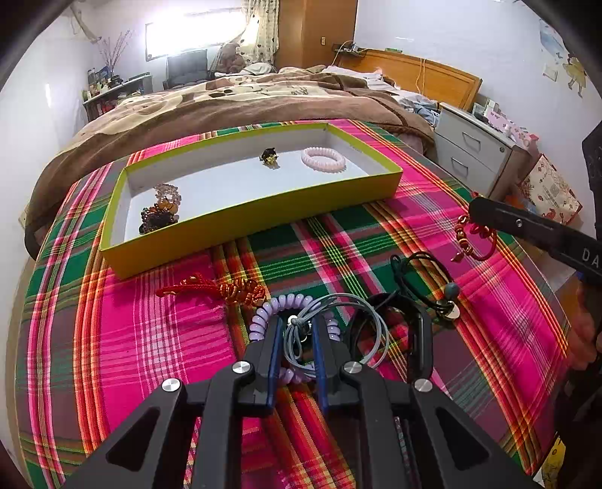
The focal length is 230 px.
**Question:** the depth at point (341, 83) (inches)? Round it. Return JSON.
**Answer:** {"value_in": 41}

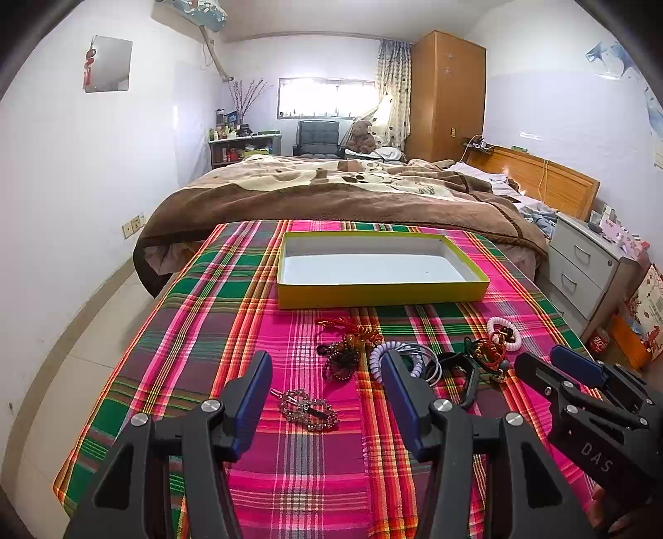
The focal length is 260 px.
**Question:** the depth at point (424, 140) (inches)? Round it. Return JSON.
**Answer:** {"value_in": 81}

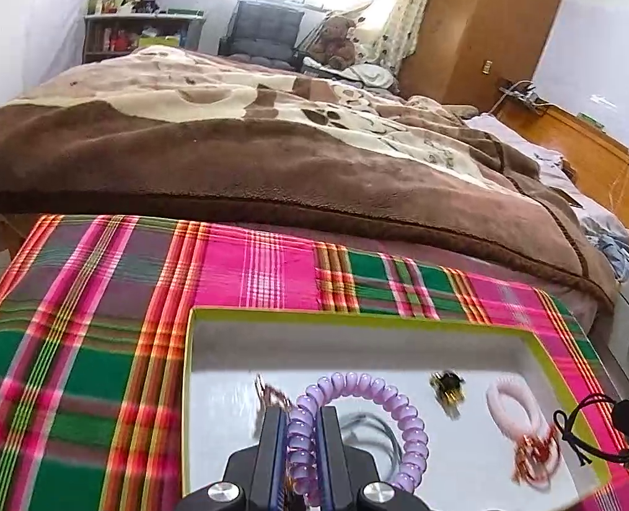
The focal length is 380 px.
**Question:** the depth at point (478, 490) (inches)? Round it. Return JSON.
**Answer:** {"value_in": 7}

